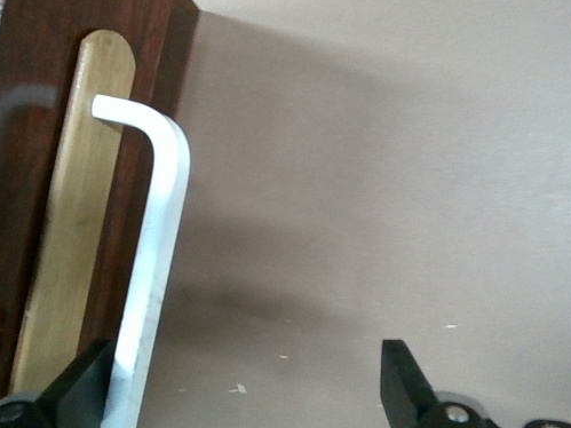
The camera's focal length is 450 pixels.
- the handle bar near (x=155, y=247) depth: 5 inches
- the point at (x=215, y=278) camera distance: 11 inches
- true distance the handle bar near (x=155, y=247) to the point at (x=215, y=278): 6 inches
- the point at (x=554, y=86) or the point at (x=239, y=65) in front: the point at (x=554, y=86)
- the point at (x=327, y=70) distance from lens: 11 inches
- nearer item, the point at (x=84, y=237) vs the point at (x=334, y=9): the point at (x=84, y=237)
